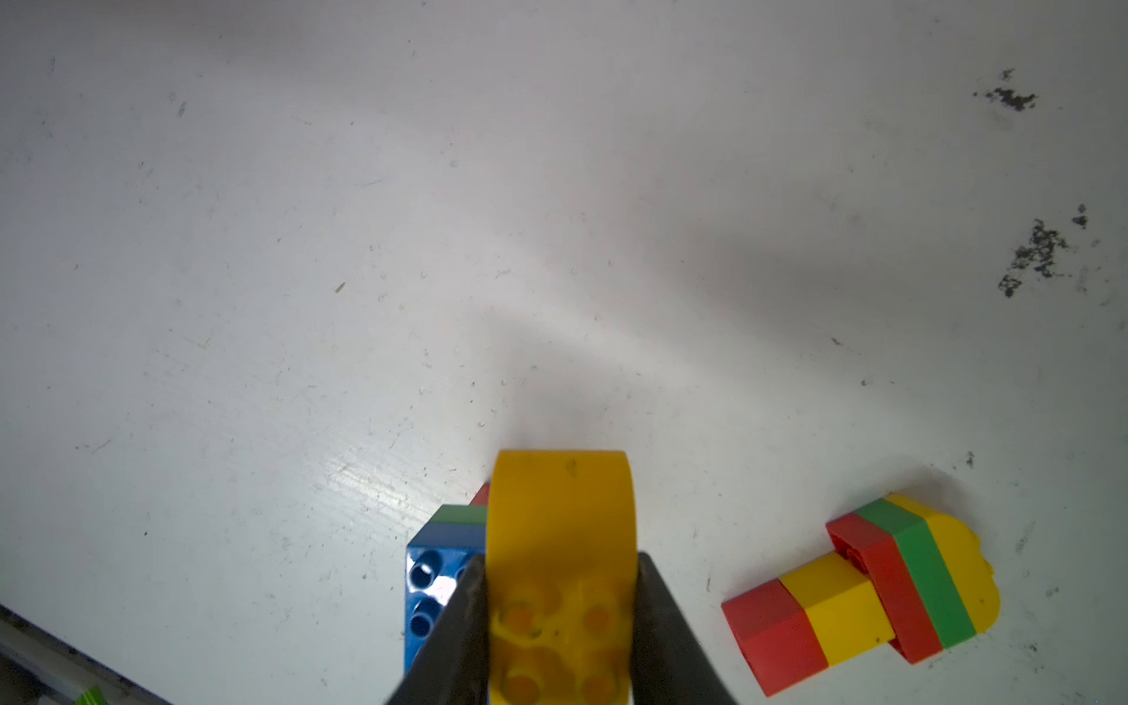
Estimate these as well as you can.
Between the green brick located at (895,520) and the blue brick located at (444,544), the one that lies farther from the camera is the green brick.
